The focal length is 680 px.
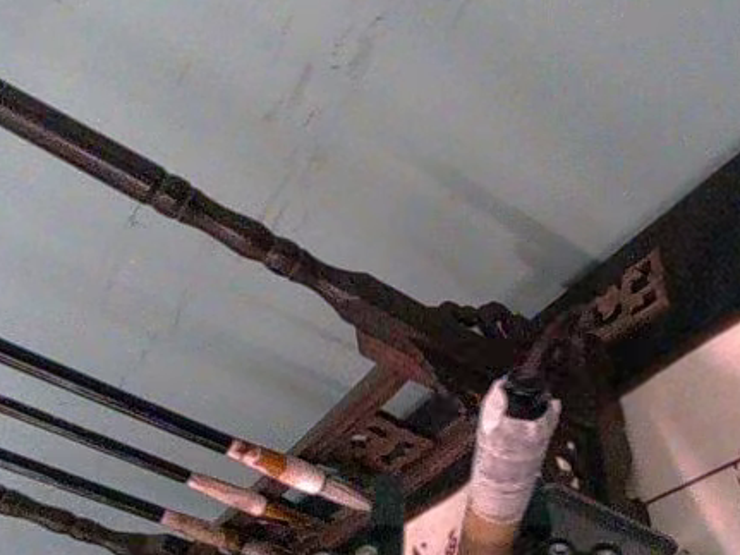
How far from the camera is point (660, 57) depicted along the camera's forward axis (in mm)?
280

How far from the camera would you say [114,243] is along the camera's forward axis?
1.335ft

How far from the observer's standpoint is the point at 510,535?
5.52 inches

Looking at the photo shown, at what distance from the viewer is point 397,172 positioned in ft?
1.127

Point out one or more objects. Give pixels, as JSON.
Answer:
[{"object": "handle", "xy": [497, 475]}]

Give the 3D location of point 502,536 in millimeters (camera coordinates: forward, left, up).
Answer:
(140, -28, -55)

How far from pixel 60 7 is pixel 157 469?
0.685ft

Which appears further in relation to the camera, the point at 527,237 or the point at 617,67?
the point at 527,237

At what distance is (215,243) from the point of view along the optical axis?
1.300 feet

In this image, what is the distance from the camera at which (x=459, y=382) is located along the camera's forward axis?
242mm

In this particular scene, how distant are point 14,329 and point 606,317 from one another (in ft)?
1.277

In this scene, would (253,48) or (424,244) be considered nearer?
(253,48)

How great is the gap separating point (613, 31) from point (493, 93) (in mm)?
57

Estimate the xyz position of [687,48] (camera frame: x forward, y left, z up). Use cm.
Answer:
(27.6, -13.5, 9.7)

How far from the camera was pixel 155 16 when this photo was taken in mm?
302

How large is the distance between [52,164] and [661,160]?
0.312 m

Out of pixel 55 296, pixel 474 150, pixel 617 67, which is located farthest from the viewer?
pixel 55 296

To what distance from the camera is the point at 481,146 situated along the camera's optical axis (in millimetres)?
325
